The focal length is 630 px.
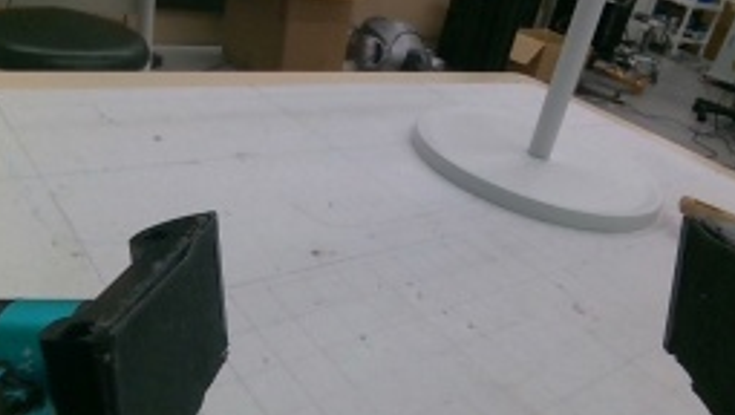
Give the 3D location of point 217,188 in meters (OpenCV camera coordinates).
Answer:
(-0.089, -0.011, 0.375)

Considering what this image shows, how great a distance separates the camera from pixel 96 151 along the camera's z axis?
1.265 ft

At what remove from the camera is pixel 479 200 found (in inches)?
17.24

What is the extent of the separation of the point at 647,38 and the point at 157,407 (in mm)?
4844

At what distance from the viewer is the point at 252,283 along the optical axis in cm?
29.9

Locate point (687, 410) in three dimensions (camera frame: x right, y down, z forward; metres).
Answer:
(0.148, 0.094, 0.281)

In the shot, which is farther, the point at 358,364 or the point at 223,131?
the point at 223,131

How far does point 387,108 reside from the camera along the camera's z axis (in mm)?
575

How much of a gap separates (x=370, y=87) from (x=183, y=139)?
0.25 m

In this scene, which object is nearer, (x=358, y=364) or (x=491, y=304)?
(x=358, y=364)

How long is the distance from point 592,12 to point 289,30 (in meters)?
1.93

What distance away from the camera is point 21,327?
0.08 m

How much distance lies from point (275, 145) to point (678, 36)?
4674mm

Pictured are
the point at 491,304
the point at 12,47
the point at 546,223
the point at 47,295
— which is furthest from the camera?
the point at 12,47

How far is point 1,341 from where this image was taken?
7.5 cm

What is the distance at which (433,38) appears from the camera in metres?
3.34

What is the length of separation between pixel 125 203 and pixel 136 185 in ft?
0.07

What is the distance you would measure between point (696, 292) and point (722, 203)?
52.4cm

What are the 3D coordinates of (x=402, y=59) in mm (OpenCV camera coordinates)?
(146, -615, 2609)

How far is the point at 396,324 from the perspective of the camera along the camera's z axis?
0.966 ft

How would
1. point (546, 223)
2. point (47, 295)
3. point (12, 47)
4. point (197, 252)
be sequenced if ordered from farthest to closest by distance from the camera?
point (12, 47) > point (546, 223) > point (47, 295) > point (197, 252)

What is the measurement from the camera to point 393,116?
0.56 meters

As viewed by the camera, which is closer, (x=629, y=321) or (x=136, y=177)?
(x=629, y=321)
